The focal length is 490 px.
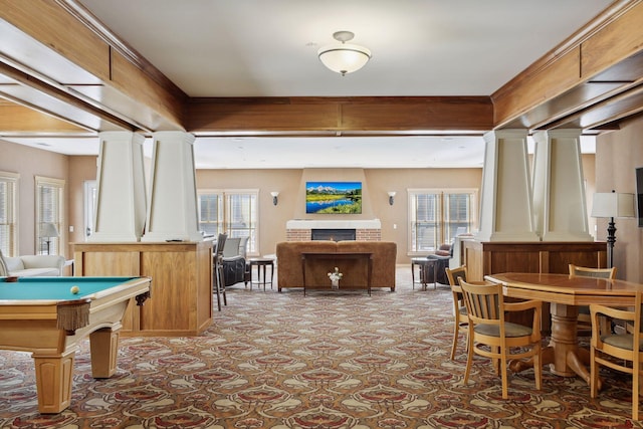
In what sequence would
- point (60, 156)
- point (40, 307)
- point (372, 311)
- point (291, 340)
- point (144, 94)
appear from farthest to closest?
point (60, 156)
point (372, 311)
point (291, 340)
point (144, 94)
point (40, 307)

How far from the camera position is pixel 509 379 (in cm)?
422

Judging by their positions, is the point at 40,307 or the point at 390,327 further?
the point at 390,327

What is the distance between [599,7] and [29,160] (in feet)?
34.3

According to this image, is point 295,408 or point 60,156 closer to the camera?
point 295,408

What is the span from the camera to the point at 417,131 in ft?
20.5

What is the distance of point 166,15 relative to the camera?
3.65 metres

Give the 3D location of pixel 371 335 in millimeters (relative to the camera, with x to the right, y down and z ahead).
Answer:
(597, 1448, 5863)

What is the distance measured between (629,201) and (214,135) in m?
5.37

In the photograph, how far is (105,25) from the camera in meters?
3.79

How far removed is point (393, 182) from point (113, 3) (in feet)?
36.9

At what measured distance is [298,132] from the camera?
624cm

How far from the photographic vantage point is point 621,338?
12.0 ft

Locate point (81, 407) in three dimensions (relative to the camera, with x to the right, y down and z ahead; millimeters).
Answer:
(-1775, 1429, 3617)

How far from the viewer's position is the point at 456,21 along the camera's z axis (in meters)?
3.79

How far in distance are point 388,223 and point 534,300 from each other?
10101mm

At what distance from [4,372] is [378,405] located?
3.45 m

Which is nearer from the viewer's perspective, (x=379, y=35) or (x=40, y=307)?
(x=40, y=307)

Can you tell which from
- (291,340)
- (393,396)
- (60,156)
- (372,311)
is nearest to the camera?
(393,396)

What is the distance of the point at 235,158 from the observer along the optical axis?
11.8 metres

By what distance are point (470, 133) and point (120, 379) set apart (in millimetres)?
4832

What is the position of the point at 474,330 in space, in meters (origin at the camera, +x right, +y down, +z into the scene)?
(1.29, 0.97, 4.10)

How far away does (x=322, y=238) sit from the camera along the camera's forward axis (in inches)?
533
